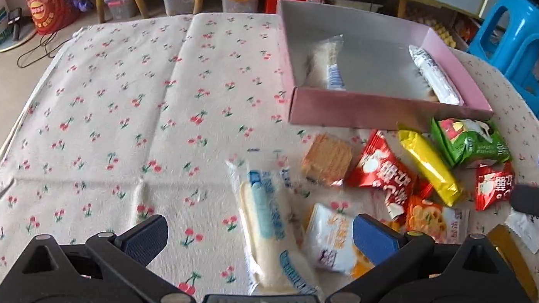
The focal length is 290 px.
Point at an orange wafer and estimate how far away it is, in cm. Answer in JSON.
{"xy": [326, 160], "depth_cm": 22.5}
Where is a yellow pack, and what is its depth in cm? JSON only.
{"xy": [430, 167], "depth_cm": 21.1}
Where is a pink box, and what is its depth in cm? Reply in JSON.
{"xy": [382, 113], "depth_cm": 26.1}
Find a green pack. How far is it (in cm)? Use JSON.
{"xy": [470, 142], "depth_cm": 22.5}
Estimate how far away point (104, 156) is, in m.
0.240
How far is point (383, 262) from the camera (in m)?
0.074
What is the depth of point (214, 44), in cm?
35.6
